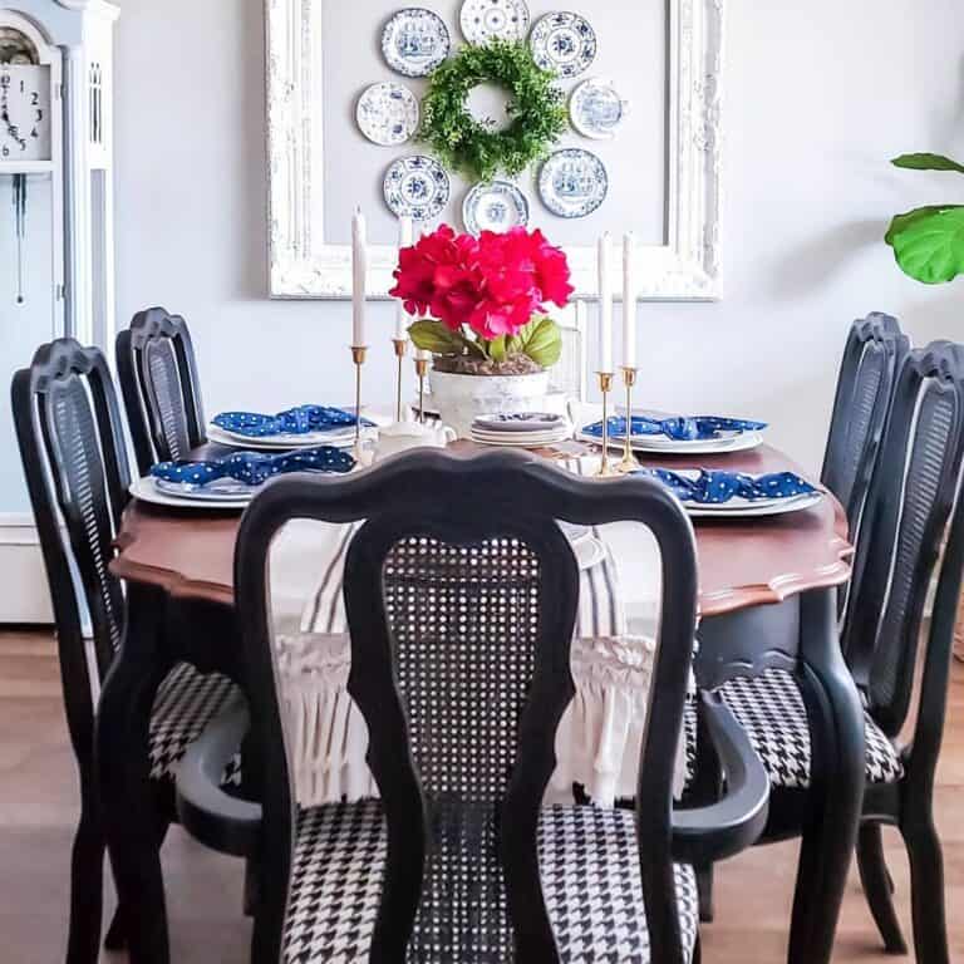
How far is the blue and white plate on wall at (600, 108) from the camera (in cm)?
400.0
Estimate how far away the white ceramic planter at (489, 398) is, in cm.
235.2
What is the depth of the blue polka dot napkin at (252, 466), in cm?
213.7
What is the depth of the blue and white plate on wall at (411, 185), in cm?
402.3
